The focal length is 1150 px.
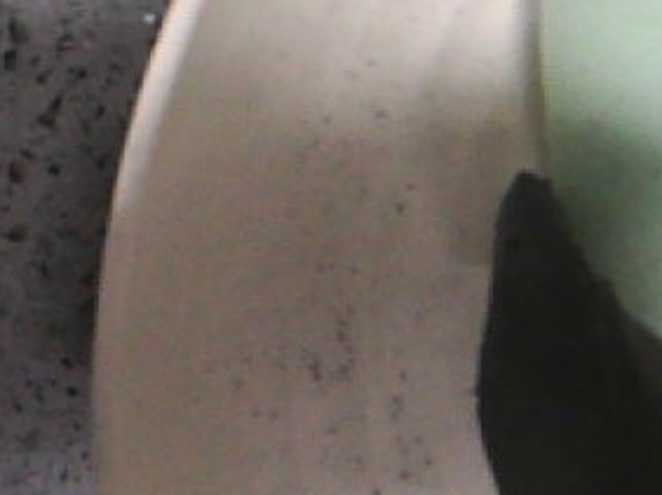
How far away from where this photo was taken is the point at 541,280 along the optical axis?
0.373ft

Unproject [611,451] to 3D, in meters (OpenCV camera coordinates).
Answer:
(0.022, 0.016, 0.099)

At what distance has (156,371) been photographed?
0.131 metres

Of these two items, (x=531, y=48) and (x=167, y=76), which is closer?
(x=167, y=76)

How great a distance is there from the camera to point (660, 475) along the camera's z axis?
0.299ft

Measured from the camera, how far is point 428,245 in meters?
0.144

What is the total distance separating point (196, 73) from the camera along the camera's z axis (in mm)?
117

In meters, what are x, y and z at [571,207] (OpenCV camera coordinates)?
(0.028, -0.005, 0.142)

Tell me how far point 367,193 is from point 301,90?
0.018 m

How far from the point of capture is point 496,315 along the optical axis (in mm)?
124

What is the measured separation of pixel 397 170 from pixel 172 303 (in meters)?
0.032

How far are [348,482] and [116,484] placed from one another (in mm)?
31

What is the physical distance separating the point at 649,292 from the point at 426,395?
2.9 centimetres

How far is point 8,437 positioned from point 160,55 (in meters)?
0.057

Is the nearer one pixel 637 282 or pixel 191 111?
pixel 191 111

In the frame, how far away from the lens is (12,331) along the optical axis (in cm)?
14.1

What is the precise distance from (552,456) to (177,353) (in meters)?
0.044

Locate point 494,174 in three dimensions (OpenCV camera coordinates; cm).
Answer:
(2.0, -0.9, 14.2)

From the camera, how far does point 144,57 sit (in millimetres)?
135

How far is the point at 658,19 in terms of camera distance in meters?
0.136
